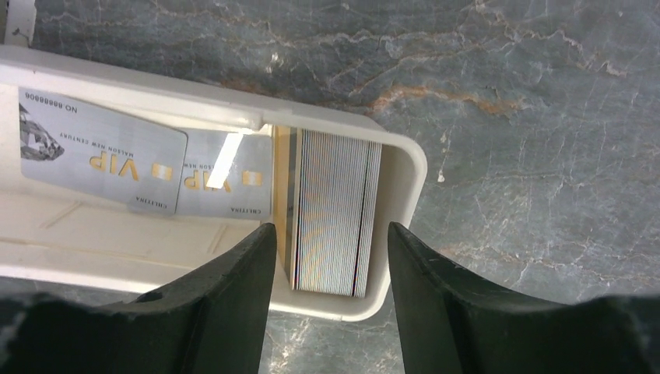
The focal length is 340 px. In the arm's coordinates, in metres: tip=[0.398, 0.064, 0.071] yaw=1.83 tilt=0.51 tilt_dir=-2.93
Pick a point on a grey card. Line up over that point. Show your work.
Grey card: pixel (95, 151)
Going straight down, the gripper lands at: (330, 223)
Offset right in the picture: about -0.130 m
Offset up in the picture: about 0.024 m
Picture right, in the arm's axes = (cos(yaw), sin(yaw)) = (cos(1.83), sin(1.83)) = (-0.256, 0.967)
Picture up, in the arm's axes = (-sin(yaw), cos(yaw)) = (-0.967, -0.256)
Move = offset right * picture right + offset up * picture up = -0.130 * (-0.256, 0.967) + 0.024 * (-0.967, -0.256) = (0.010, -0.132) m
Goal = tip + move = (0.398, 0.064) + (0.010, -0.132) = (0.408, -0.068) m
Distance to move = sqrt(0.010^2 + (-0.132)^2) = 0.132 m
Lined up already (within 0.02 m)? 0.132 >= 0.02, so no
